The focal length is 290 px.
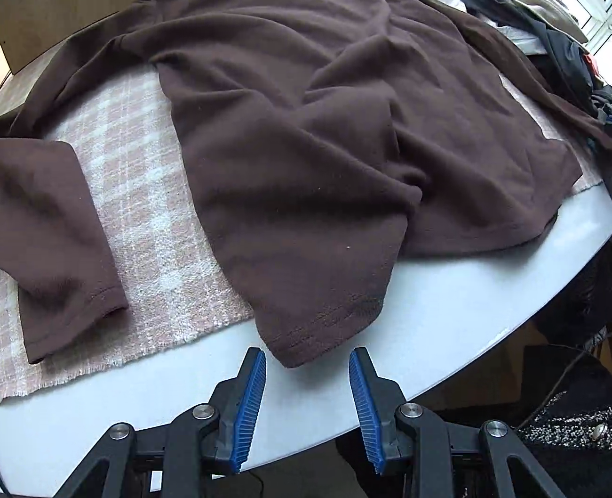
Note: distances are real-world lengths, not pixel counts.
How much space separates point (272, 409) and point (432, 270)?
152 mm

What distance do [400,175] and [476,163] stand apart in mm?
93

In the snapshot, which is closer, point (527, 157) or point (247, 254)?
point (247, 254)

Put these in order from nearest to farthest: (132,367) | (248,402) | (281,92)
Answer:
(248,402)
(132,367)
(281,92)

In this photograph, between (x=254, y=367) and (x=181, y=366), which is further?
(x=181, y=366)

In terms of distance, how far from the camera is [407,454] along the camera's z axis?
0.190 ft

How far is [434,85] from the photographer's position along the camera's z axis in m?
0.267

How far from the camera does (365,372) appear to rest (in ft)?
0.305

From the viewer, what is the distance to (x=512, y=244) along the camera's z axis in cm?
20.6

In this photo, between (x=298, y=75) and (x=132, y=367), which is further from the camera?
(x=298, y=75)

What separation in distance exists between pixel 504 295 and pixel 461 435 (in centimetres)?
18.9

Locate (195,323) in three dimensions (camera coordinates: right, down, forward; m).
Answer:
(-0.073, 0.048, 0.176)

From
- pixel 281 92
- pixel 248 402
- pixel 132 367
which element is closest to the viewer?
pixel 248 402

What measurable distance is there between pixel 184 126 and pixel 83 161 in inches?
4.38

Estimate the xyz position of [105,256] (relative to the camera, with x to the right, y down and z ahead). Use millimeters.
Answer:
(-142, 1, 170)

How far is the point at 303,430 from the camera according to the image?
0.159m

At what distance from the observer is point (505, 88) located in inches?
12.21

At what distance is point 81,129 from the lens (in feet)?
0.702

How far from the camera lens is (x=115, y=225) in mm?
190

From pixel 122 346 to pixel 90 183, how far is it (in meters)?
0.145

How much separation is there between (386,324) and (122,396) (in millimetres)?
194

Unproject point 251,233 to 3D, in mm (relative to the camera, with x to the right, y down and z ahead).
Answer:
(-34, -10, 183)

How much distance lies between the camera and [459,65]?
0.293m
